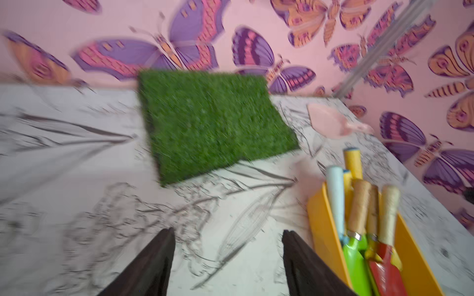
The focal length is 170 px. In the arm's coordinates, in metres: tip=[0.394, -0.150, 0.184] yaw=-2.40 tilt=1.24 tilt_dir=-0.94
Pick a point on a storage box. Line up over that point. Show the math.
Storage box: at (318, 220)
Where the gripper would land: (192, 278)
Error right in the picture ≈ 0.193 m
Error up in the picture ≈ 0.074 m
Picture right, in the arm's axes = (cos(yaw), sin(yaw)) = (cos(-2.40), sin(-2.40)) = (-0.737, -0.675)
Picture up, in the arm's axes = (-sin(yaw), cos(yaw)) = (0.675, -0.737)
Move = error right · picture right + error up · picture up = 0.193 · (-0.737, -0.675) + 0.074 · (0.675, -0.737) = (-0.092, -0.185) m
New position = tip + move = (0.394, -0.150) + (-0.092, -0.185) = (0.302, -0.335) m
Length of the move = √((-0.092)² + (-0.185)²) = 0.207 m
Lined up already (within 0.02 m)? 0.207 ≥ 0.02, so no
